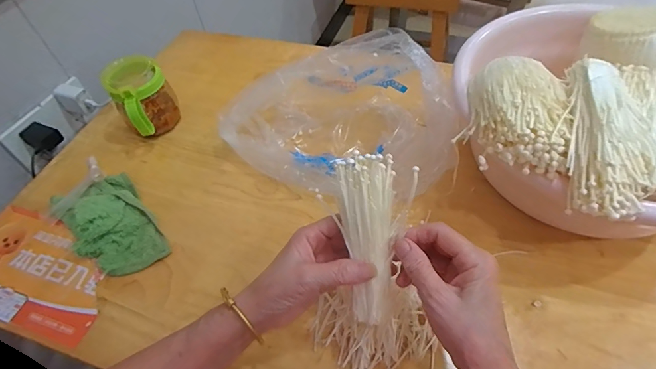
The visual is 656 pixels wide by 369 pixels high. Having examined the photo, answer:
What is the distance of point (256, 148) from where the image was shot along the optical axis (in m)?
0.546

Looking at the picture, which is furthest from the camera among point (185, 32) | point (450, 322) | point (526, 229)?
point (185, 32)

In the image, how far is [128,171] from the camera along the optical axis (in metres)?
0.557

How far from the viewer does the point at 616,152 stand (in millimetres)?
306

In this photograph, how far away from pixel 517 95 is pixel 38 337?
1.812ft

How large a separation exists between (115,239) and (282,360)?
25.5cm

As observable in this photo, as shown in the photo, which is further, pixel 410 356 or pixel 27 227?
pixel 27 227

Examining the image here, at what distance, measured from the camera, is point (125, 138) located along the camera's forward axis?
593 mm

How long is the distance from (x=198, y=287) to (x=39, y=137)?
0.430m

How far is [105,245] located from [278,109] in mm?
309

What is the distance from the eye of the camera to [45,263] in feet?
1.528

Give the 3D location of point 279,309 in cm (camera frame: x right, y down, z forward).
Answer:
(-4.1, 10.6, 32.0)

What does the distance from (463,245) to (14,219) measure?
22.61 inches

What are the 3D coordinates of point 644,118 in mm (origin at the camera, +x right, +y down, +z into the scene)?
(279, -58, 335)

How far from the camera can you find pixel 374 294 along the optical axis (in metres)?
0.323

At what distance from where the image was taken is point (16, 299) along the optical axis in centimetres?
44.0

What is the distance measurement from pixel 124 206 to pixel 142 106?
0.486 ft

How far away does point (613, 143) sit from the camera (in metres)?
0.307

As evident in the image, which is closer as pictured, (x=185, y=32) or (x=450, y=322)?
(x=450, y=322)

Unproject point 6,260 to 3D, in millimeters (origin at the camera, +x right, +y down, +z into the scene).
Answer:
(-403, 95, 475)

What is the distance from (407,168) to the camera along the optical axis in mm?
472

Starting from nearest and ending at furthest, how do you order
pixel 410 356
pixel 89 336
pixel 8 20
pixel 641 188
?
pixel 641 188, pixel 410 356, pixel 89 336, pixel 8 20
